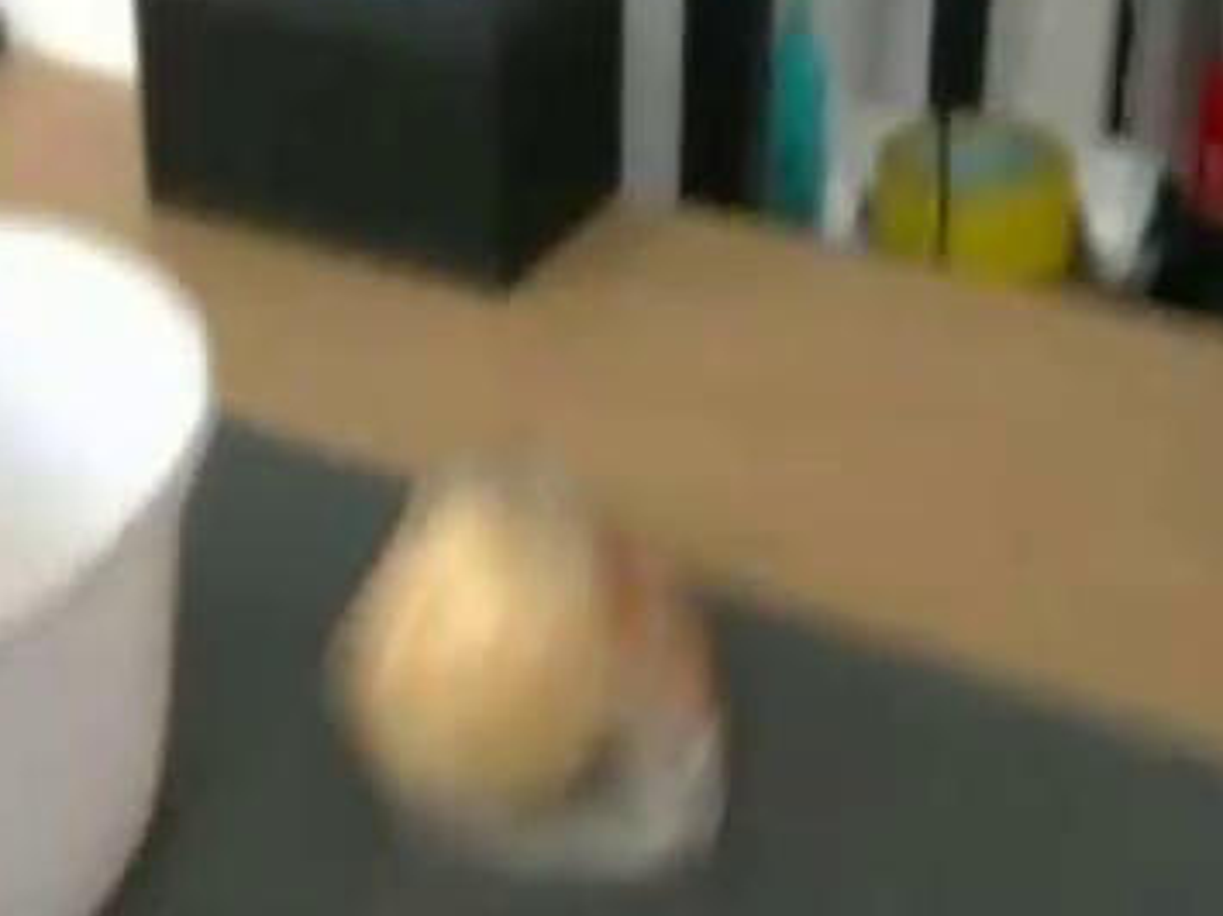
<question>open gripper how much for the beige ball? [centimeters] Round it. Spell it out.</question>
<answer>Eight centimetres</answer>
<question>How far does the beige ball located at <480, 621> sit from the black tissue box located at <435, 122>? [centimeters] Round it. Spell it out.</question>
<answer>Twenty-nine centimetres</answer>
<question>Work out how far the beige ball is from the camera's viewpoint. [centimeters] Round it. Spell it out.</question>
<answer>Forty-seven centimetres</answer>
